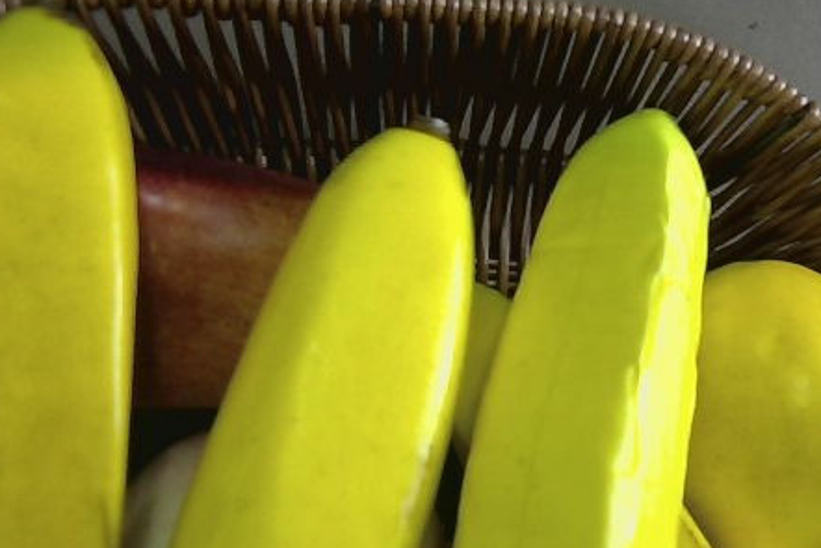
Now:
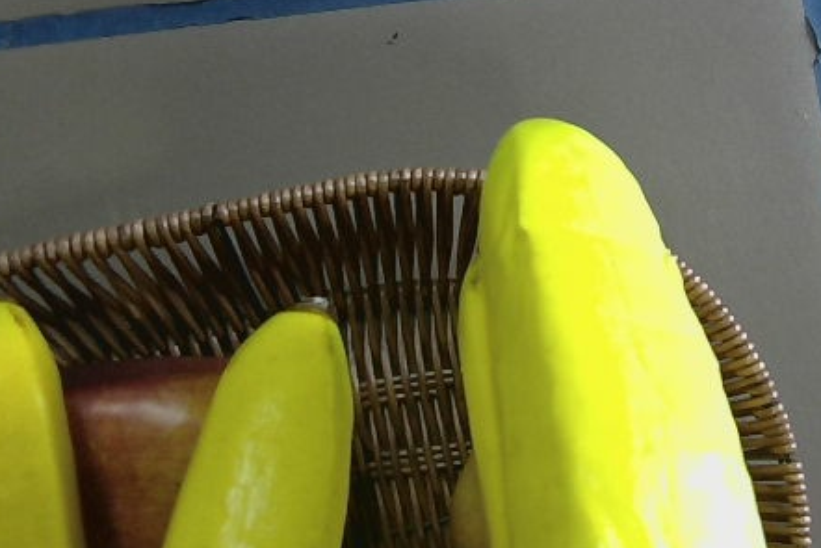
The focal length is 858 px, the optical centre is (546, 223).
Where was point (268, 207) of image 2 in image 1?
[442, 11]
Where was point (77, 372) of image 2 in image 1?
[151, 153]
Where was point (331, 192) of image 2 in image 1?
[523, 14]
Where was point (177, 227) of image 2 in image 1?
[324, 5]
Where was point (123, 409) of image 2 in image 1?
[202, 212]
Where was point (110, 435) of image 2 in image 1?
[179, 240]
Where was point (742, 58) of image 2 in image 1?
out of view
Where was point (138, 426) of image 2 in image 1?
[217, 238]
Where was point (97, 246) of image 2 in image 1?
[217, 1]
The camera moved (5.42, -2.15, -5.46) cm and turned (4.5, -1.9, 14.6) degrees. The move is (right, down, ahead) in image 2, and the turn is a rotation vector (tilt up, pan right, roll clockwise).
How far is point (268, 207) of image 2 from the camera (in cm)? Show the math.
Match in image 1: (442, 11)
Lens distortion: small
Without the rotation = (442, 11) rotated by (-4.5, 1.9, -14.6) degrees = (431, 110)
Disparity in x = 431 - 268 = 163 px
Pixels from centre = 431 - 546 = -115 px
Depth = (focal length * move right - pixels from centre * move ahead) / disparity = (858 * 5.42 - (-115) * (-5.46)) / 163 = (4650.36 - 627.9) / 163 = 4022.46 / 163 = 24.7 cm
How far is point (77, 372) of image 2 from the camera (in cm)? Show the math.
Match in image 1: (151, 153)
Lens distortion: small
Without the rotation = (151, 153) rotated by (-4.5, 1.9, -14.6) degrees = (188, 317)
Disparity in x = 188 - 77 = 111 px
Pixels from centre = 188 - 546 = -358 px
Depth = (focal length * move right - pixels from centre * move ahead) / disparity = (858 * 5.42 - (-358) * (-5.46)) / 111 = (4650.36 - 1954.68) / 111 = 2695.68 / 111 = 24.3 cm
